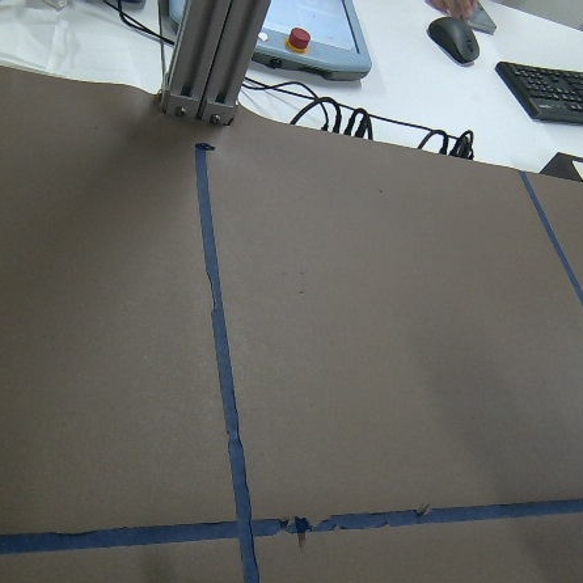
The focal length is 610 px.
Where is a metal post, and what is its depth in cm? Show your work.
Position in the image: (205, 58)
Opposite edges: (174, 45), (248, 65)
Size in the image = sqrt((248 - 174)^2 + (65 - 45)^2) = 77 px
Physical size: about 6.4 cm
Depth = focal length * physical size / size in the image = 610 * 6.4 / 77 = 50.7 cm
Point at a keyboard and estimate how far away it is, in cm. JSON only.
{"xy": [581, 91], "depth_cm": 114.0}
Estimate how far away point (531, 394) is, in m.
0.52
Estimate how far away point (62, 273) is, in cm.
42.6
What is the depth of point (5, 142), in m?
0.47
